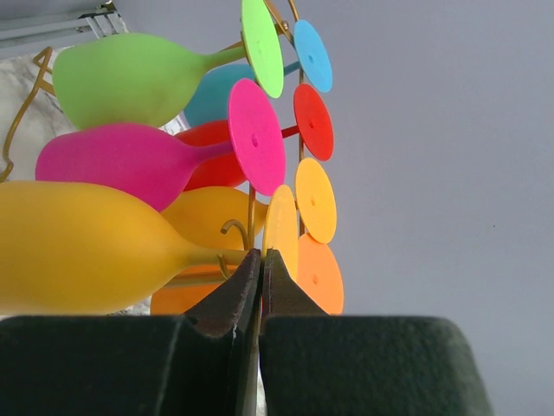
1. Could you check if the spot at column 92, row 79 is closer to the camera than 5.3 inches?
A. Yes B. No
B
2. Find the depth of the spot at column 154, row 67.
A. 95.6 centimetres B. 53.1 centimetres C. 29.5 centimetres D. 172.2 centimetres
C
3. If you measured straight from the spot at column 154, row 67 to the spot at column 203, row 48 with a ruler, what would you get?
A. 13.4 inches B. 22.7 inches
A
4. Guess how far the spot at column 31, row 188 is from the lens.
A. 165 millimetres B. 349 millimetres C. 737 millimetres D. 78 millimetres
A
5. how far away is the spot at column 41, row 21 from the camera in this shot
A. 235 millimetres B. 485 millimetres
B
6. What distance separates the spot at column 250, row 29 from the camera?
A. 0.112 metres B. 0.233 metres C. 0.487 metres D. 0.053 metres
B
